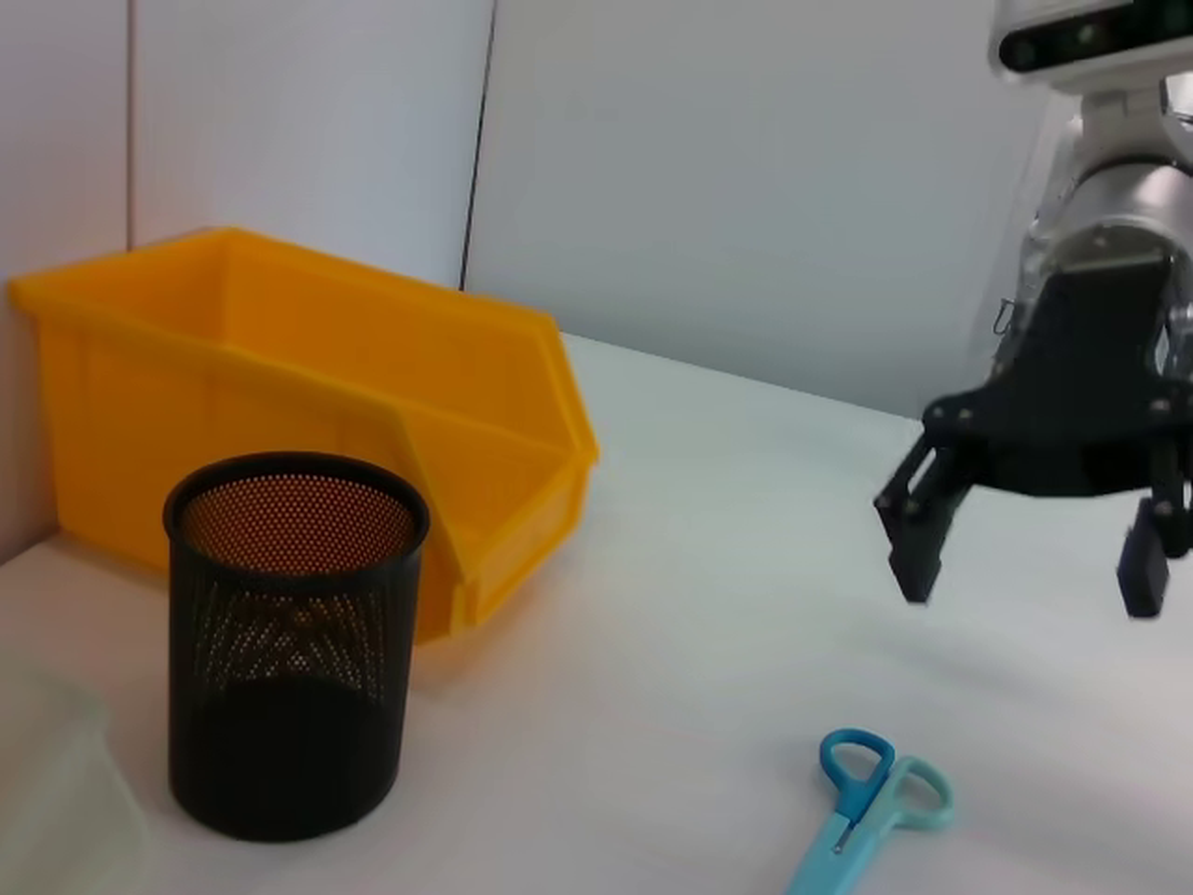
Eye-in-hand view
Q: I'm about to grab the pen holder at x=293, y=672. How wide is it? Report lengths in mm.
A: 75 mm
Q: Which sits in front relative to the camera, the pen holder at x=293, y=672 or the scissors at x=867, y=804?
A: The pen holder
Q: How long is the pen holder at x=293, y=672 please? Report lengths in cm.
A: 12.8 cm
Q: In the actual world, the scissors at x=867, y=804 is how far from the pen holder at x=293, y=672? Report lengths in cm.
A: 21.8 cm
